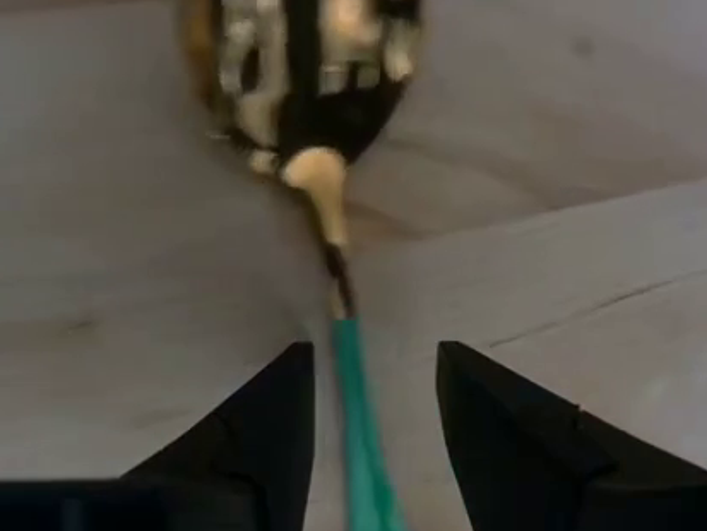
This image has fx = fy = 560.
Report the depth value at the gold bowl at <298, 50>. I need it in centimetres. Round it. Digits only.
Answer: 8
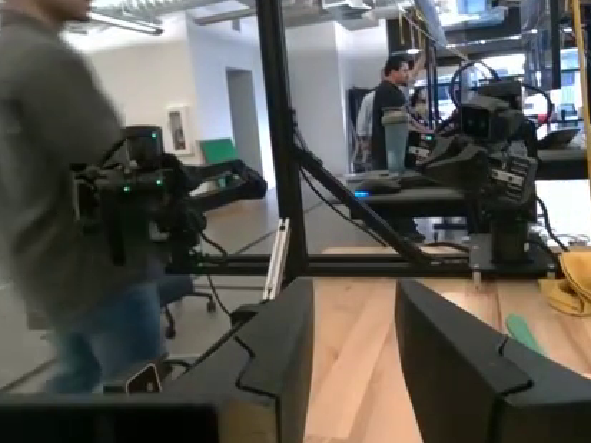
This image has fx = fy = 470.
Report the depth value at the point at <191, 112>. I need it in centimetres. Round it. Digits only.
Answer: 487
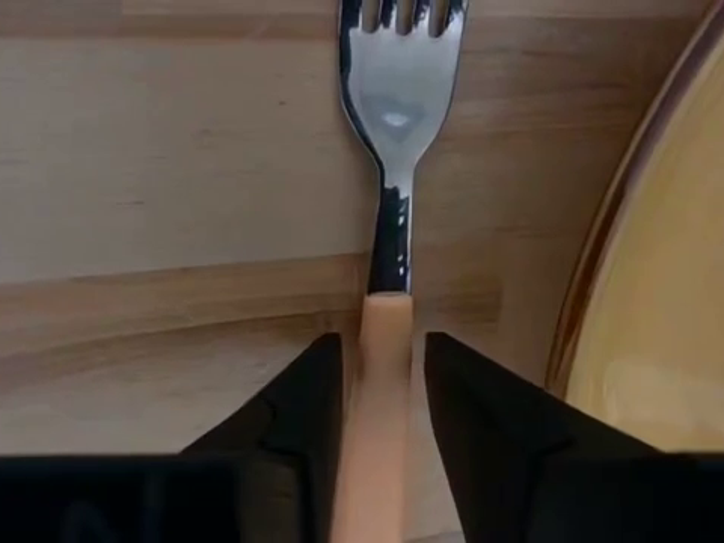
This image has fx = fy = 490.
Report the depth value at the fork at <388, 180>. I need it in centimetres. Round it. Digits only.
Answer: 9
